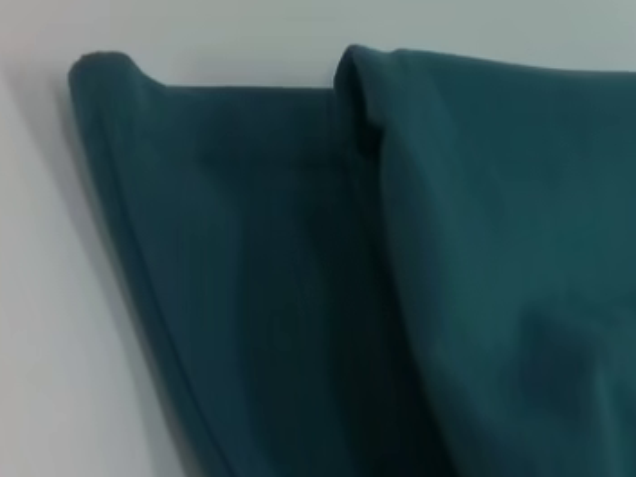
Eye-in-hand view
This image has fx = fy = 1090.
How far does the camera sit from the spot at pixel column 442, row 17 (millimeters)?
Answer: Close to 367 millimeters.
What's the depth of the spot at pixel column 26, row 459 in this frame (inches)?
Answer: Around 8.4 inches.
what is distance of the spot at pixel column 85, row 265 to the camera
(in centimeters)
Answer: The camera is 24.7 centimeters from the spot at pixel column 85, row 265.
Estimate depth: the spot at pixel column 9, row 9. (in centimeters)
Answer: I'd say 28.6 centimeters.
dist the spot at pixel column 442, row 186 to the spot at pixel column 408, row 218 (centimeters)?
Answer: I get 1.7 centimeters.
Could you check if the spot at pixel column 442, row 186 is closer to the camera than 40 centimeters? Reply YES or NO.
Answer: YES
